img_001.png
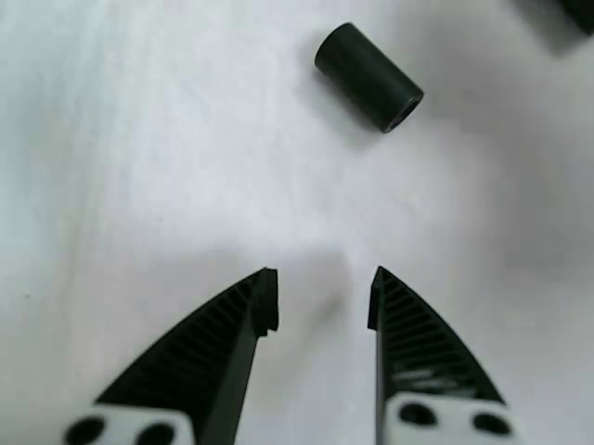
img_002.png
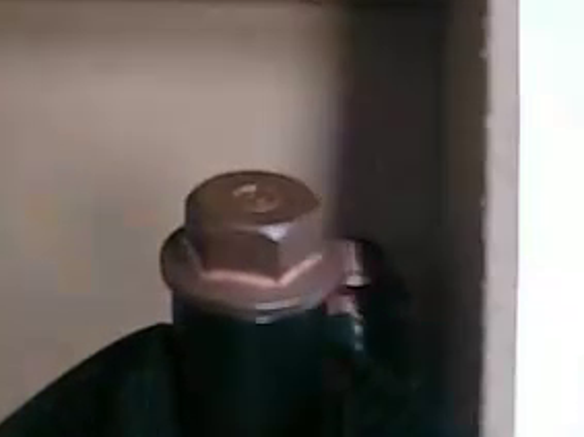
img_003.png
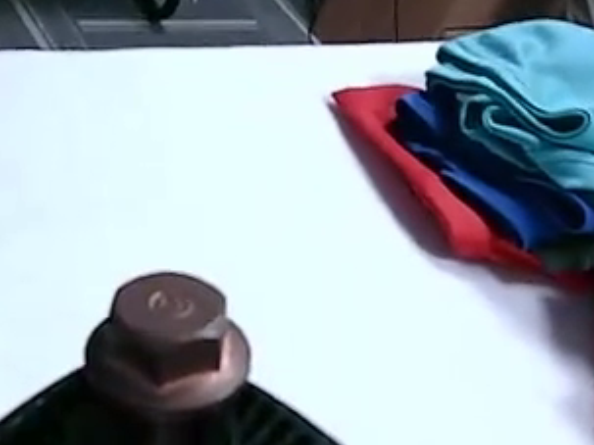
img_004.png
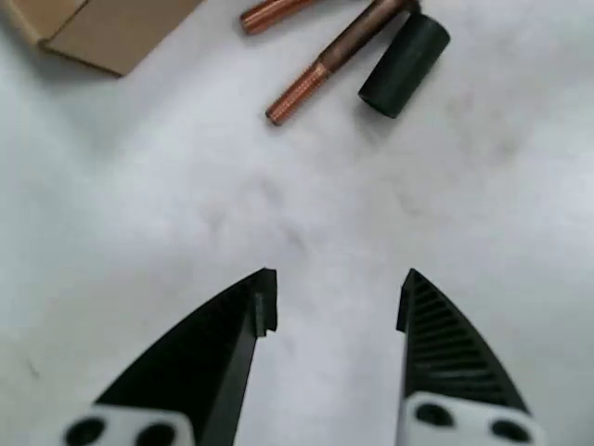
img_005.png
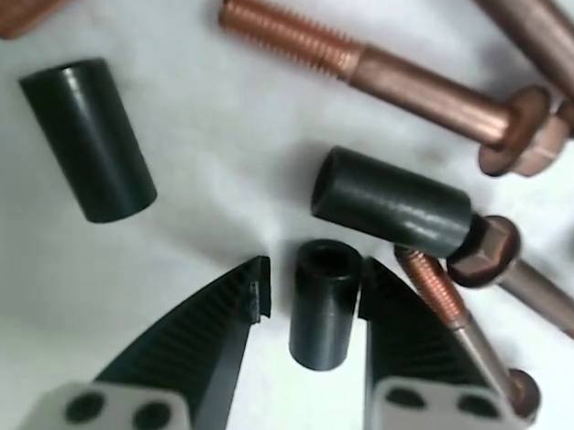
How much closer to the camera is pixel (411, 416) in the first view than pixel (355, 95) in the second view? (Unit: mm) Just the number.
114
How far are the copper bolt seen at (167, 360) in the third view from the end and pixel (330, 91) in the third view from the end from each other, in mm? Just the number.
452
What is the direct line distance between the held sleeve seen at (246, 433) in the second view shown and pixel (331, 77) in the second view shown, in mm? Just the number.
90
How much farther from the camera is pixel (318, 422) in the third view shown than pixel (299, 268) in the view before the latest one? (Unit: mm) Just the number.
178
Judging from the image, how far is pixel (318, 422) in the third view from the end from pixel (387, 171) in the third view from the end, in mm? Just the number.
190
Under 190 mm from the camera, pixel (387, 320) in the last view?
Yes.
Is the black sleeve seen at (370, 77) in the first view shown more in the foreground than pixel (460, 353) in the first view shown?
No.
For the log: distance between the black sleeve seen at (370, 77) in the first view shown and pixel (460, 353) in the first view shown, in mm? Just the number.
86
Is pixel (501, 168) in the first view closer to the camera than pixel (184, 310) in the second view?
No.
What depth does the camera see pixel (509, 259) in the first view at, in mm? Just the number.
137
